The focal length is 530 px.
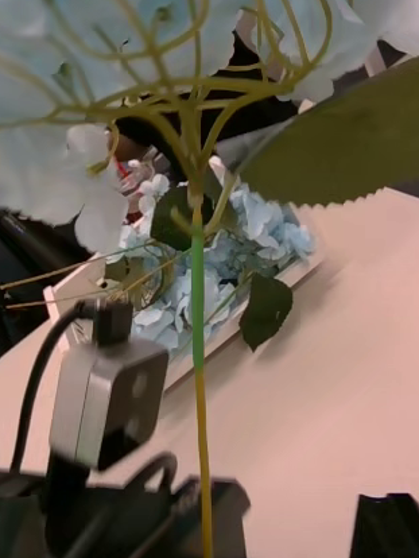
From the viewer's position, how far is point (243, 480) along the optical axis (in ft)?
1.851

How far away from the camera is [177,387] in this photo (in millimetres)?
717

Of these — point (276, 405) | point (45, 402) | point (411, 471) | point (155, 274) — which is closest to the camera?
point (411, 471)

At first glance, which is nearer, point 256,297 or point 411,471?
point 411,471

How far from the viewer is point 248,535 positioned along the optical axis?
0.518 metres

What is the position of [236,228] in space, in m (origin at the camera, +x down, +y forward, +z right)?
(-0.068, 0.704, 0.035)

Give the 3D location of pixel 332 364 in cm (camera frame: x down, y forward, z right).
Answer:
(9.6, 61.3, 13.8)

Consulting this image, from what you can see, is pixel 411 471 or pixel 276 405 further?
pixel 276 405

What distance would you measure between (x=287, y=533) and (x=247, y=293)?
30.1 cm

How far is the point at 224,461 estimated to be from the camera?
1.950 ft

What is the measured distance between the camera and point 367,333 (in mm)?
618

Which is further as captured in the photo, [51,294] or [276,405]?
[51,294]

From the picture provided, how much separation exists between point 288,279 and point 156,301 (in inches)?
6.92

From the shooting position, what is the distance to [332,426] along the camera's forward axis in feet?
1.826

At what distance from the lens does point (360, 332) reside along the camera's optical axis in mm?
626

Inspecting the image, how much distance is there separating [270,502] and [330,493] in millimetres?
62

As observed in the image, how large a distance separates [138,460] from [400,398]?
319 millimetres

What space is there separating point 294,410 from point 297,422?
0.055 feet

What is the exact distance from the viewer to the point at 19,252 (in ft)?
4.079

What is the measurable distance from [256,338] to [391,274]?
0.606ft

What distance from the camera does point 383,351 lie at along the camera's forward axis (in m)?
0.591

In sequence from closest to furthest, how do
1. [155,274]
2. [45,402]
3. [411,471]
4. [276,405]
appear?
[411,471] → [276,405] → [155,274] → [45,402]

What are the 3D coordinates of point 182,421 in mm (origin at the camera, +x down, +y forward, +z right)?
(176, 670, -34)
